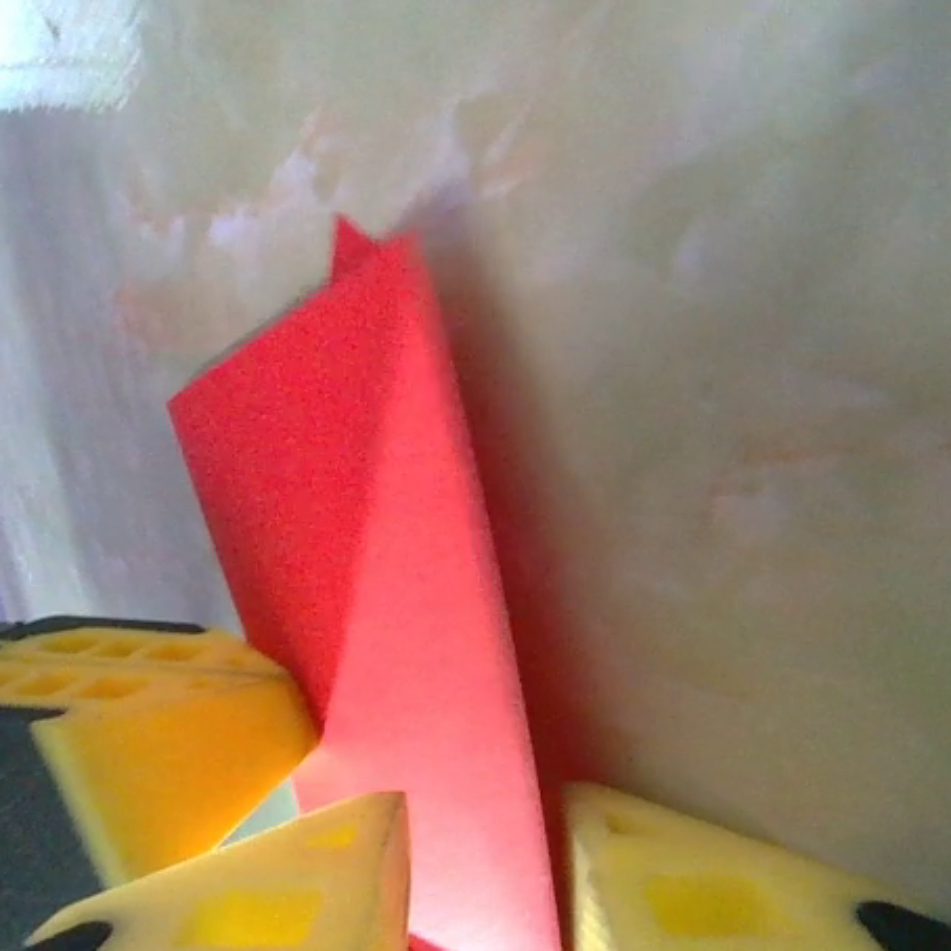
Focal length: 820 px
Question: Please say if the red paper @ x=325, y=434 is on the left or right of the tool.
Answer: left

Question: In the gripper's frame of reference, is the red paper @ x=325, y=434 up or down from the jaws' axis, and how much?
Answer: up by 3.5 cm

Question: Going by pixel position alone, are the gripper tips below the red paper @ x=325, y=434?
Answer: yes

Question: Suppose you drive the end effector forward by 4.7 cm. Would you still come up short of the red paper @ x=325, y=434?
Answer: no

